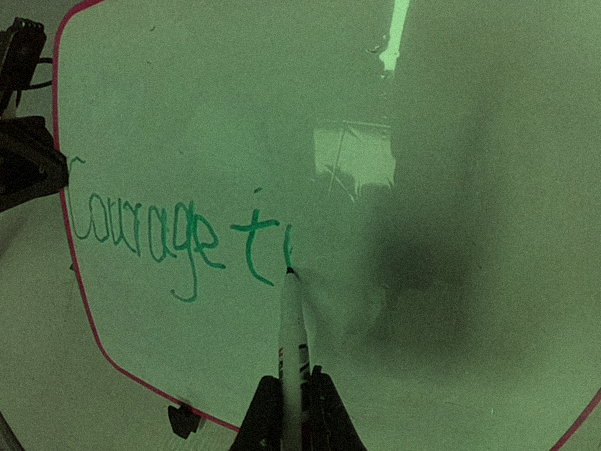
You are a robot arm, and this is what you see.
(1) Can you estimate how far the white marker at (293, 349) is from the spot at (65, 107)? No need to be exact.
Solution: 0.19 metres
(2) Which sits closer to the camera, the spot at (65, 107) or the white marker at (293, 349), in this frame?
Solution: the white marker at (293, 349)
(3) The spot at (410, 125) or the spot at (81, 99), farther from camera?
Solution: the spot at (81, 99)
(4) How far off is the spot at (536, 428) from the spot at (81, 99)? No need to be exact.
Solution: 0.32 metres
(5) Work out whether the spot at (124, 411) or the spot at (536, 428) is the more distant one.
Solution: the spot at (124, 411)
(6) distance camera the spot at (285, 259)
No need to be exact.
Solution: 0.14 metres
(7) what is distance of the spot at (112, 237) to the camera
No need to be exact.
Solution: 0.18 metres
